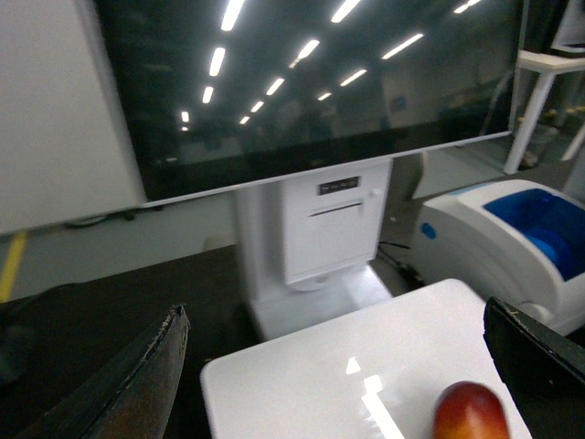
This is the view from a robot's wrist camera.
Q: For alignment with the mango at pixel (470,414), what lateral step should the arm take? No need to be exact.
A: Estimate: 13 centimetres right.
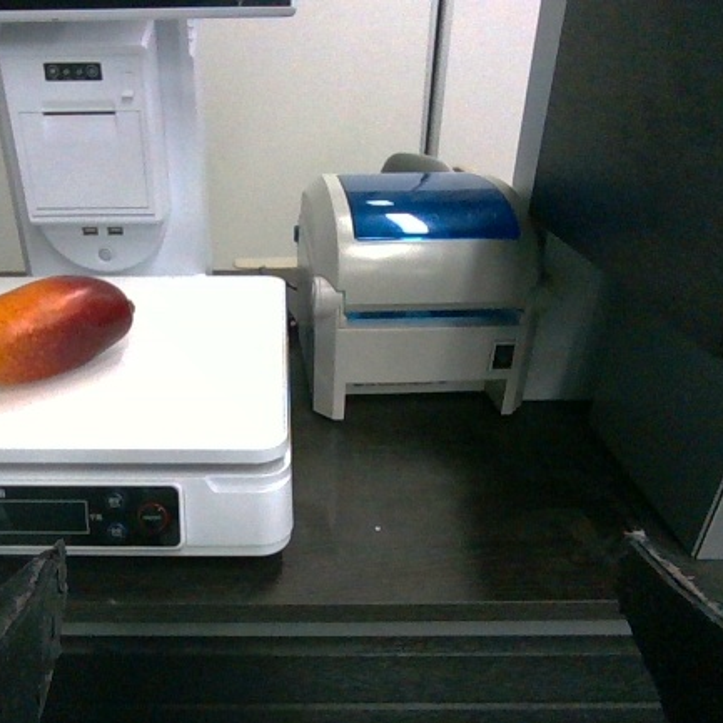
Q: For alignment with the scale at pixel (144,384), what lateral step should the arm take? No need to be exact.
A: Estimate: 9 centimetres left.
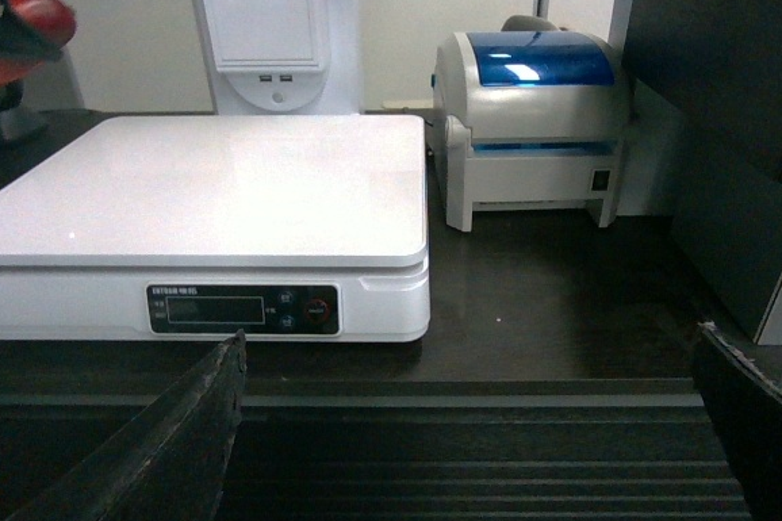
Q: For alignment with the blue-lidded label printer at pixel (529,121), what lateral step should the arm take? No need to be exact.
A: Estimate: 9 centimetres right.
